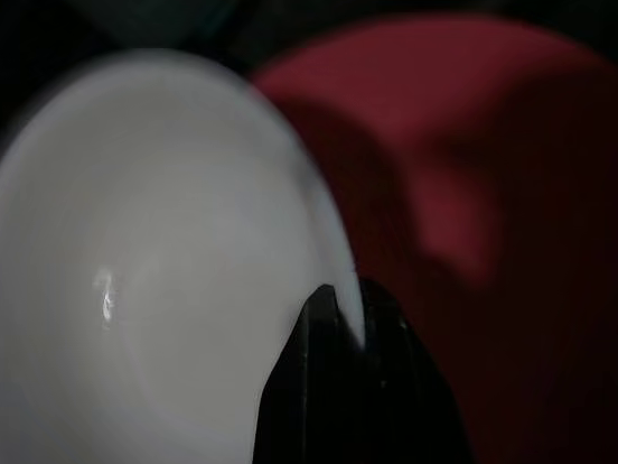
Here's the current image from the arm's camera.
Distance, the spot at pixel (x=232, y=9) to the spot at pixel (x=138, y=250)? [mm] Reply in plain English. They're about 221 mm apart.
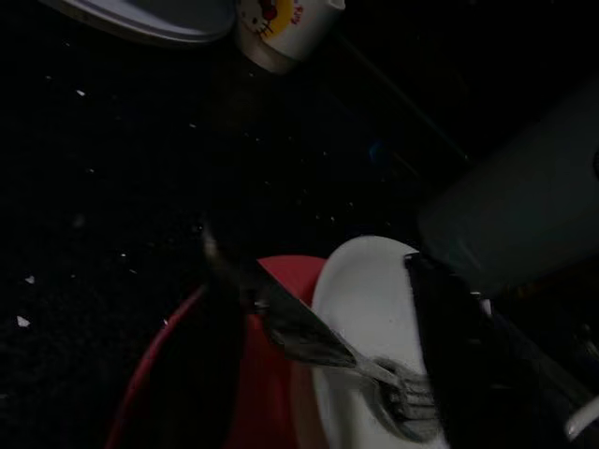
Distance, the spot at pixel (x=407, y=267) to the spot at pixel (x=469, y=185)? [mm] Reply in plain English. They're about 266 mm apart.
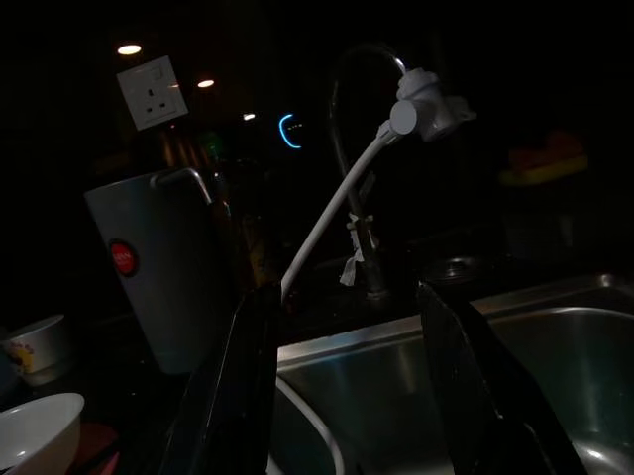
Distance, the spot at pixel (x=369, y=420) to the spot at pixel (x=611, y=425)? [mm] Reply in plain English. They're about 246 mm apart.
